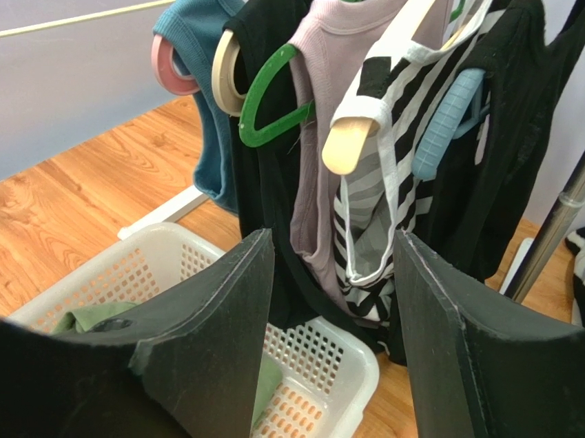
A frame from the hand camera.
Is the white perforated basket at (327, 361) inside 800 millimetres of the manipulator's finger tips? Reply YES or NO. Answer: YES
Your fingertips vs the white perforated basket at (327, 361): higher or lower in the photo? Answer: higher
